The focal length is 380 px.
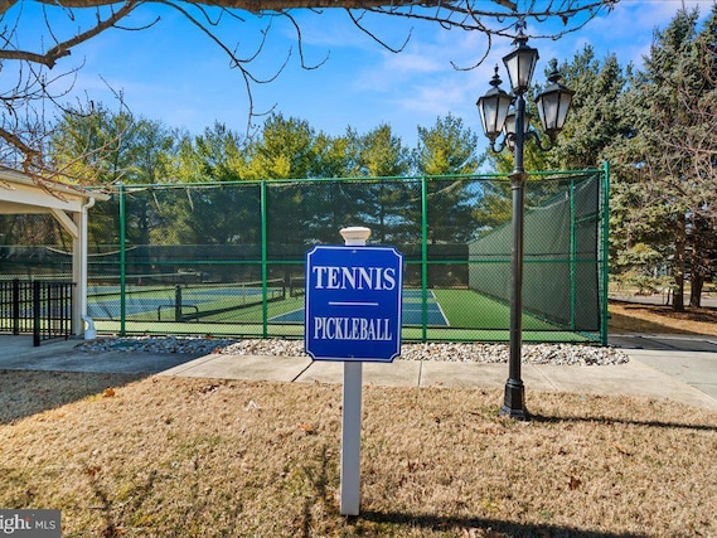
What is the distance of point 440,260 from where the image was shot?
707cm

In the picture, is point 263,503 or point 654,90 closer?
point 263,503

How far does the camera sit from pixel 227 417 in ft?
12.3

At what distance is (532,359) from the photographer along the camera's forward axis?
580 centimetres

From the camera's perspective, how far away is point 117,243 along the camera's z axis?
7.93 meters

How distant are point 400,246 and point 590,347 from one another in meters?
3.79

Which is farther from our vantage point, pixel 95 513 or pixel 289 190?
pixel 289 190

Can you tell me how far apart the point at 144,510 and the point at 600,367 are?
5727 mm

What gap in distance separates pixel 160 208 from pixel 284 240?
9.04 feet

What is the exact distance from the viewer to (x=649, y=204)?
11.4 m

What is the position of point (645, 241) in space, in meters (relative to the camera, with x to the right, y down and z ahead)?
(10.01, -0.96, 12.70)

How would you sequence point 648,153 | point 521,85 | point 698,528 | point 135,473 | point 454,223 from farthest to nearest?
1. point 648,153
2. point 454,223
3. point 521,85
4. point 135,473
5. point 698,528

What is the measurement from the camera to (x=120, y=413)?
3828mm

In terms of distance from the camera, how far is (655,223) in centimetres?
1181

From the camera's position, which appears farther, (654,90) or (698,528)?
(654,90)

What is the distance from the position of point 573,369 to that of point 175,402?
5.18m

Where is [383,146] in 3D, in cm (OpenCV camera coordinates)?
(188, -888, 2749)

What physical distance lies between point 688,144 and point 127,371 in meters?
9.60

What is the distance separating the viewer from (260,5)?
1.93m

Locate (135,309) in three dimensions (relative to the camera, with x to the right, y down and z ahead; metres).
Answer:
(-4.51, 0.82, 7.94)

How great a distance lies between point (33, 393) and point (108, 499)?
2.78 m

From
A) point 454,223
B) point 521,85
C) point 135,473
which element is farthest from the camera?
point 454,223

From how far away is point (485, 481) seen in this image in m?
2.61
